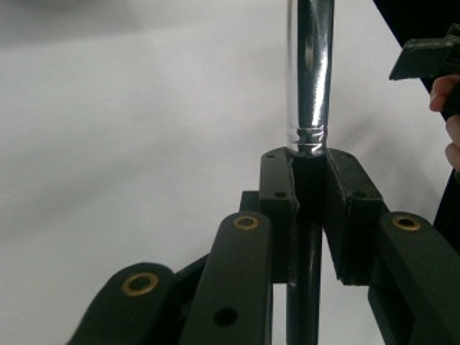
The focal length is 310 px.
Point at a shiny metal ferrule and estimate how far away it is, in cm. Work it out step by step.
Pixel: (315, 59)
Opposite edges: (288, 78), (329, 78)
Size in the image = 329 − 288 = 41 px
Actual size ≈ 1.1 cm
Distance from the camera = focal length × actual size / size in the image = 310 × 1.1 / 41 = 8.3 cm
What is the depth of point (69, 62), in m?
0.147
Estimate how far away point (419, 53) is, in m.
0.191
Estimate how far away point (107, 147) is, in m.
0.146
